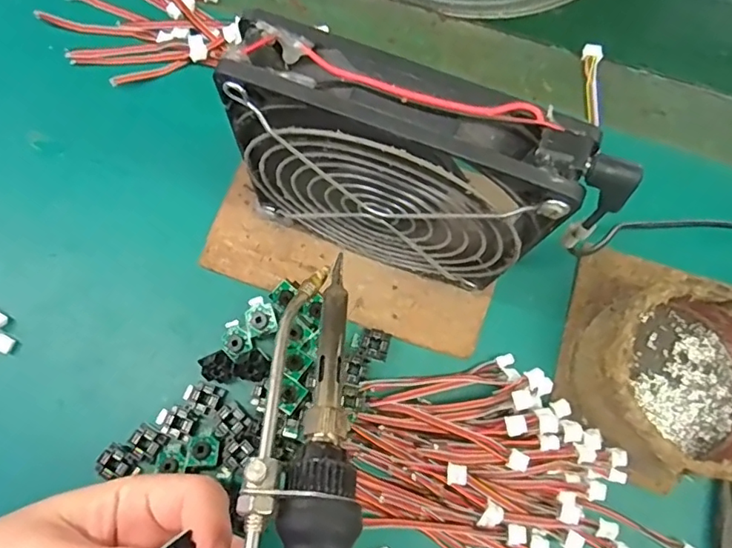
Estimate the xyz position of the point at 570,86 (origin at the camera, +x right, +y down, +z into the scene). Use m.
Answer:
(0.115, -0.106, 0.311)

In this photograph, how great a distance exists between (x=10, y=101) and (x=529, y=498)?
33.8cm

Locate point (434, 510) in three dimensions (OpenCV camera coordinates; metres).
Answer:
(0.031, 0.107, 0.243)

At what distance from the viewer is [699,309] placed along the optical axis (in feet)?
0.885

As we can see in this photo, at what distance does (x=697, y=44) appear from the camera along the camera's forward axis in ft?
1.088

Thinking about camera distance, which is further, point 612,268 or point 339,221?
point 612,268

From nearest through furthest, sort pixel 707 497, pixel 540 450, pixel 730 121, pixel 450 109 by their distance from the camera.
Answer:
pixel 450 109 < pixel 540 450 < pixel 707 497 < pixel 730 121

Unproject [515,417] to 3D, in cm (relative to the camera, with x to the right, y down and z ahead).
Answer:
(6.5, 6.2, 23.6)

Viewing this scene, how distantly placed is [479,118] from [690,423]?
188 millimetres

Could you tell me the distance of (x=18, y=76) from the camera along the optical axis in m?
0.299

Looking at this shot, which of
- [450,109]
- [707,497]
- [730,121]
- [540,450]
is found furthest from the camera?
[730,121]

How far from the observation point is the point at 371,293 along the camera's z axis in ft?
0.891

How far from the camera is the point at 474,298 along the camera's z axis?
275 millimetres

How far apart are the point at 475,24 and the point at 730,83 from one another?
0.154 meters

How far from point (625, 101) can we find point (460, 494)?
0.234 m

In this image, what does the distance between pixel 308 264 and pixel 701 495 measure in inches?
8.54

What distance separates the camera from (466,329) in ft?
0.890

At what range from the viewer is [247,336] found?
0.256 m

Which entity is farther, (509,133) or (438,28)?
(438,28)

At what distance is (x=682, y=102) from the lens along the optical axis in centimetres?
31.6

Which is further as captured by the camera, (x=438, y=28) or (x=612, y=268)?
(x=438, y=28)

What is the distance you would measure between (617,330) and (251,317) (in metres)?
0.164

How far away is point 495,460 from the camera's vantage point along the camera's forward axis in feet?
0.774
